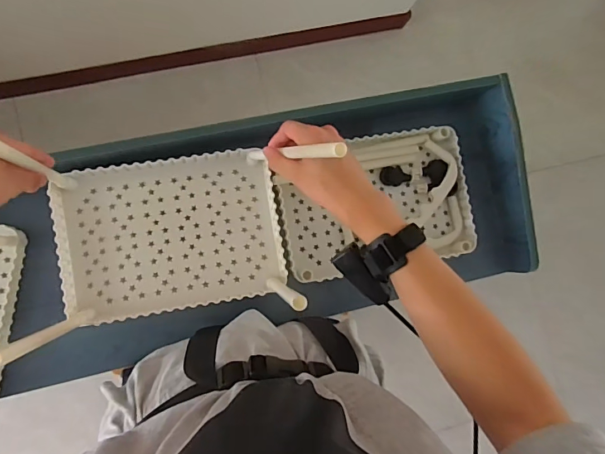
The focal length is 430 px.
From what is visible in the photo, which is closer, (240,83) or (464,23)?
(240,83)

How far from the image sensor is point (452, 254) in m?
0.66

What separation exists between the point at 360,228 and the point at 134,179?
0.33 metres

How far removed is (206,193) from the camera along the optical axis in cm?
60.4

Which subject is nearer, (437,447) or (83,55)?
(437,447)

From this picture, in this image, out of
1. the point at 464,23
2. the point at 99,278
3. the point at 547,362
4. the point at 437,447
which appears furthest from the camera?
the point at 464,23

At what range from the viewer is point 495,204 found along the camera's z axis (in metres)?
0.72

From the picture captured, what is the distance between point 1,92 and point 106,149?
1171 mm

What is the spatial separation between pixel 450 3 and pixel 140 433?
1824 millimetres

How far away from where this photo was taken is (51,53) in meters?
1.39

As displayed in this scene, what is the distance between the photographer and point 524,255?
2.207 ft

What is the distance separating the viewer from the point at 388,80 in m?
1.73

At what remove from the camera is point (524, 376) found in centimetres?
37.0

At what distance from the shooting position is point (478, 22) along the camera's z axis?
1.72 m

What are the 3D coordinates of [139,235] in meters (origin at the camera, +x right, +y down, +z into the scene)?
(-0.225, 0.011, 0.582)

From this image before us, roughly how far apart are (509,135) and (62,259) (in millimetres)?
654

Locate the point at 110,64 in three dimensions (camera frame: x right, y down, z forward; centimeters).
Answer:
(-68.6, -57.8, 150.1)

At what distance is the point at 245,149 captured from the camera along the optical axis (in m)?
0.58

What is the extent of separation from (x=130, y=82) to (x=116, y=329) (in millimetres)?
1186

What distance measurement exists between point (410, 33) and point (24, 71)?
138.7 cm

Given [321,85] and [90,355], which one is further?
[321,85]

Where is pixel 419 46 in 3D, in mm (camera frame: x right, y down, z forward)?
(455, -710, 1714)

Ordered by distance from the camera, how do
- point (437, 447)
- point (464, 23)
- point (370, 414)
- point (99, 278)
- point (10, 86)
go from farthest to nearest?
1. point (464, 23)
2. point (10, 86)
3. point (99, 278)
4. point (370, 414)
5. point (437, 447)
